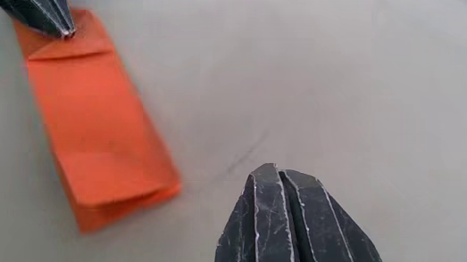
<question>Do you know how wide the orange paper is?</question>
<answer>1.4 in</answer>
